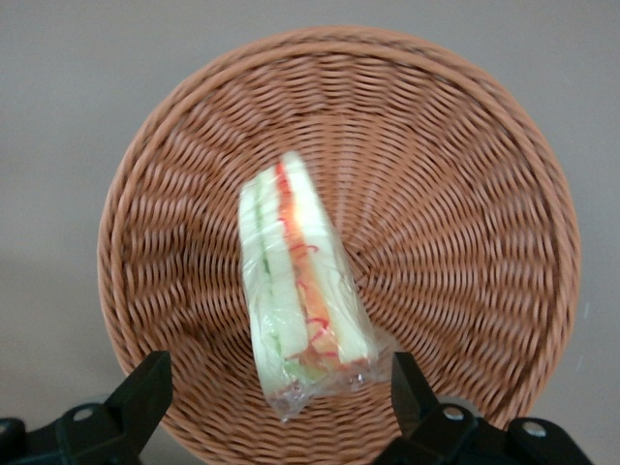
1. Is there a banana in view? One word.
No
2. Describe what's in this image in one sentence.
A plastic-wrapped sandwich lies in a round woven basket on a plain grey surface, with two black gripper fingers at the bottom edge.
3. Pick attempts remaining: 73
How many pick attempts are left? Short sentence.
There are 73 pick attempts left.
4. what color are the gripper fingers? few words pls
Black
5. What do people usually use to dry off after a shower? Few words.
A towel
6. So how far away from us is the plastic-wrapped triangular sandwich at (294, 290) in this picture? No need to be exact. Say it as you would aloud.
seventeen centimetres
